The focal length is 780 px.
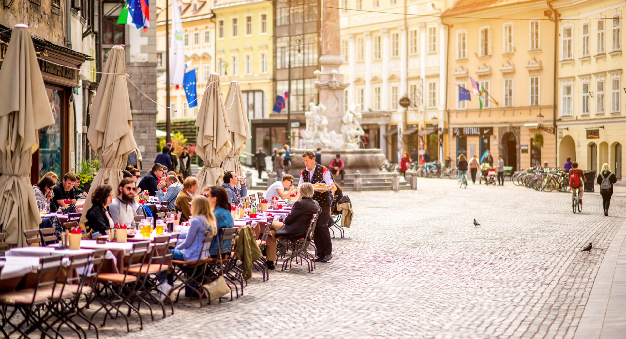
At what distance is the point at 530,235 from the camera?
16.2m

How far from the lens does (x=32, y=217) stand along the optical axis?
9391 millimetres

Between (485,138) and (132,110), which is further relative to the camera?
(485,138)

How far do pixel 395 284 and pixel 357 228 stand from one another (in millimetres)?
6910

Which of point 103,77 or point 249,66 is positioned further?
point 249,66

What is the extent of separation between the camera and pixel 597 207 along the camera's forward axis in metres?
24.2

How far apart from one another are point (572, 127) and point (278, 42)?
27940 mm

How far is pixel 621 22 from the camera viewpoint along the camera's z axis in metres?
38.9

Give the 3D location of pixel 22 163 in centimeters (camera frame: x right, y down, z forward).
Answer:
(-344, -7, 928)

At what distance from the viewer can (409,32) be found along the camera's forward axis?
2184 inches

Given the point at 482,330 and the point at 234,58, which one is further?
the point at 234,58

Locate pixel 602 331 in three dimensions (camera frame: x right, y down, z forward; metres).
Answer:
(2.82, 1.58, 7.63)

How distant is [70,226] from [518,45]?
4193 centimetres

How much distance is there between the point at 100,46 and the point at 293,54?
130ft

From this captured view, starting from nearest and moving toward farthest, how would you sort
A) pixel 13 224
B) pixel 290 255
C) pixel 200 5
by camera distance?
pixel 13 224 < pixel 290 255 < pixel 200 5

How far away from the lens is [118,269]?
8.08 meters

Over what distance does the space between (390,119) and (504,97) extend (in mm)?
10281

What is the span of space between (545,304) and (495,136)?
135 ft

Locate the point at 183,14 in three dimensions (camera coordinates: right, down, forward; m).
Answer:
(-12.38, -14.74, 74.56)

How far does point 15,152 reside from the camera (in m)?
9.20

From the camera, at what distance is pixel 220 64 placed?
6894 cm

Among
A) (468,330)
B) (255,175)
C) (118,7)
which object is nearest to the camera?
(468,330)

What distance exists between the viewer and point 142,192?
49.9 ft
